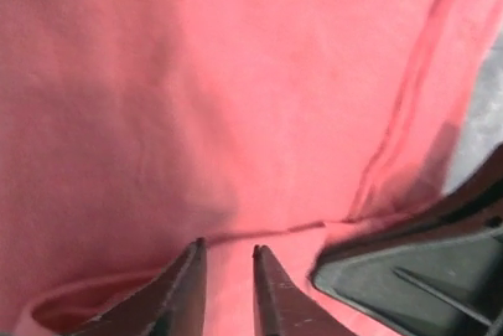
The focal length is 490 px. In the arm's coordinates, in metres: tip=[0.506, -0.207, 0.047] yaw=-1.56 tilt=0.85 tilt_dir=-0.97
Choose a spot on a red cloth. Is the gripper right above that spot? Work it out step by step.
Red cloth: at (240, 72)
Where the gripper would land: (197, 234)
Offset right in the image ≈ 0.022 m
Offset up in the image ≈ 0.049 m
Image right, in the arm's axes = (cos(yaw), sin(yaw)) = (cos(-1.56), sin(-1.56)) = (0.011, -1.000)
Image up, in the arm's axes = (-sin(yaw), cos(yaw)) = (1.000, 0.011)
Move = offset right * image right + offset up * image up = 0.022 * (0.011, -1.000) + 0.049 * (1.000, 0.011) = (0.049, -0.021) m
Target = tip + move = (0.506, -0.207) + (0.049, -0.021) = (0.555, -0.228) m
Length of the move = sqrt(0.049^2 + (-0.021)^2) = 0.053 m
Lined up (within 0.02 m)? 0.053 >= 0.02, so no
